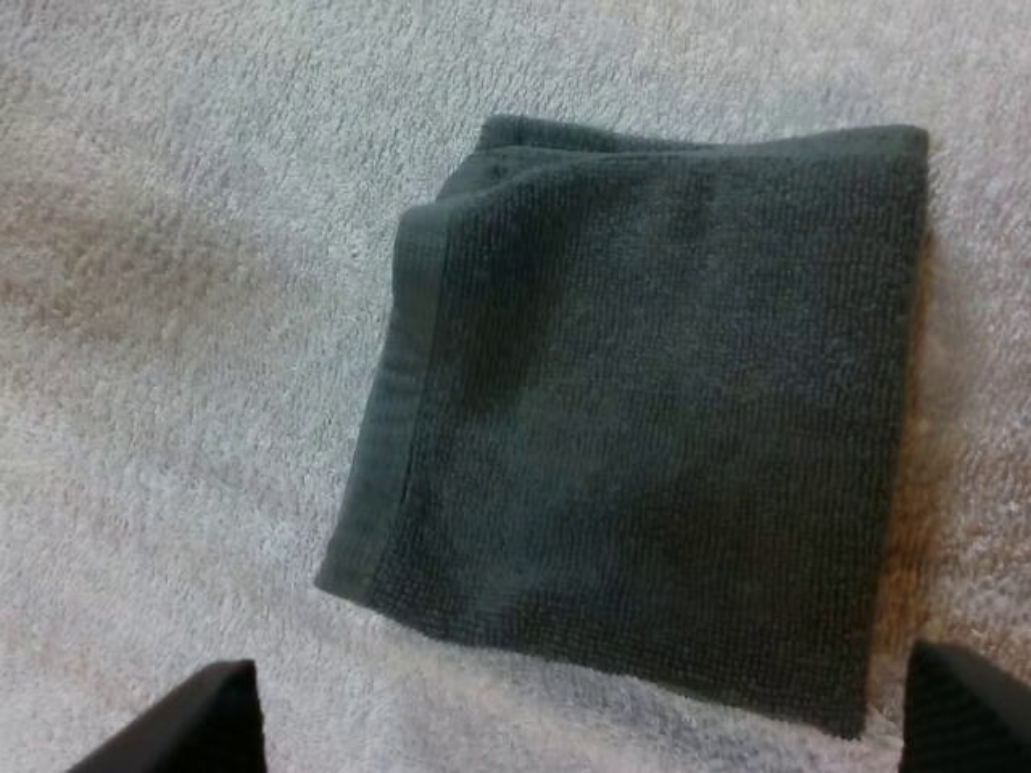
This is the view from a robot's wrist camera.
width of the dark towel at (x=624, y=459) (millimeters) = 152
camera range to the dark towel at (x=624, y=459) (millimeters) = 271
